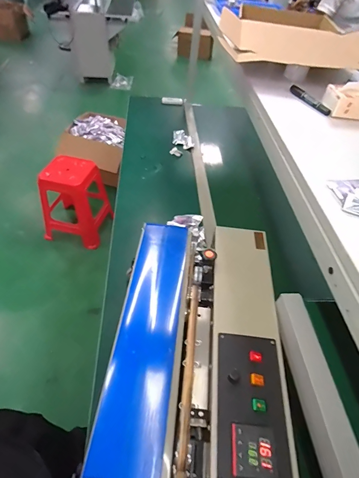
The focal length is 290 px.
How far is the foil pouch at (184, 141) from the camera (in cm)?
156.4
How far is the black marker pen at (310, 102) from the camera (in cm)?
72.1
